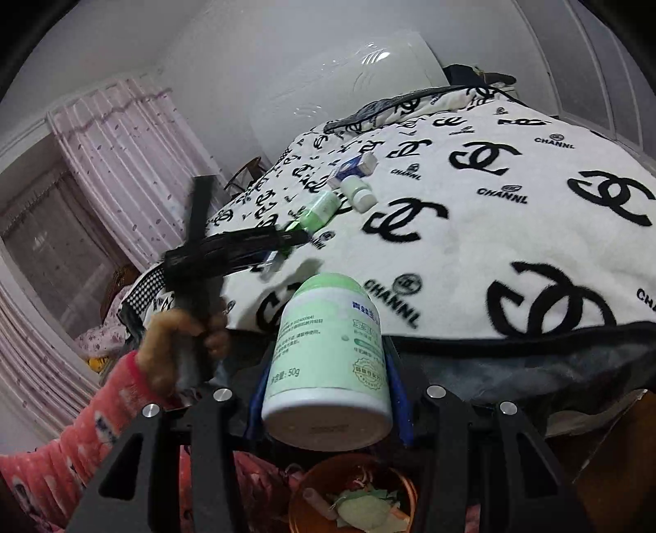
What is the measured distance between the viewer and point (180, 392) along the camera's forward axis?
0.215 metres

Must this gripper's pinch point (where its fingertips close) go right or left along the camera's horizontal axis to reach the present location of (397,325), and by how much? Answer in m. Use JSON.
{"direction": "right", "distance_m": 0.053}

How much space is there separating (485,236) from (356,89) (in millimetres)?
2051

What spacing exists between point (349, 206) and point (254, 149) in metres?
2.326

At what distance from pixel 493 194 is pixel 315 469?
1.704 ft

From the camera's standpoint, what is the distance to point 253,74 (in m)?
1.659

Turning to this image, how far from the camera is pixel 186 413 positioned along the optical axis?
68mm

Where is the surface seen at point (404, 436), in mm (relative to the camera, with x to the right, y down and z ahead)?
(23, 46, 64)

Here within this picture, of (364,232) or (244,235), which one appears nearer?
(244,235)

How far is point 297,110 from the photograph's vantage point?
1.824 meters

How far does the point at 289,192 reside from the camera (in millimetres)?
795

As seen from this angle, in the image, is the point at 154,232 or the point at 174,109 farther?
the point at 174,109

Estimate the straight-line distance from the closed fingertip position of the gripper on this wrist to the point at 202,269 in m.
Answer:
0.150

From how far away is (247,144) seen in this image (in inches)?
86.67

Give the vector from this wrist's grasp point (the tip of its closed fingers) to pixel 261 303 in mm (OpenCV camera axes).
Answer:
(-97, -10, 215)

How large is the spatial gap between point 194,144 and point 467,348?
9.422 feet

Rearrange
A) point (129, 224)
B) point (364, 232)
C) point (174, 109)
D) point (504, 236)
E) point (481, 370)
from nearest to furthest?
point (481, 370)
point (504, 236)
point (364, 232)
point (129, 224)
point (174, 109)

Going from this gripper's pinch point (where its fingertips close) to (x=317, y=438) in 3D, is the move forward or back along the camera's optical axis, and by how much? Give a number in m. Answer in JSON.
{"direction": "back", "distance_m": 0.047}

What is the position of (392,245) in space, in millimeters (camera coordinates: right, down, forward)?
(67, -42, 263)

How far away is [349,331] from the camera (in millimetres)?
95

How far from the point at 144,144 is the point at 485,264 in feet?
8.406

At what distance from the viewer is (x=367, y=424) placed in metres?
0.076

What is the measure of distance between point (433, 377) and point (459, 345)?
31 millimetres

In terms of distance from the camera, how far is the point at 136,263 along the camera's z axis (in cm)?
145.6

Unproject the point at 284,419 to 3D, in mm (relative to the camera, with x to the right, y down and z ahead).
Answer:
(-15, 44, 74)

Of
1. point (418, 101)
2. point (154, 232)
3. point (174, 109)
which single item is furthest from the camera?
point (174, 109)
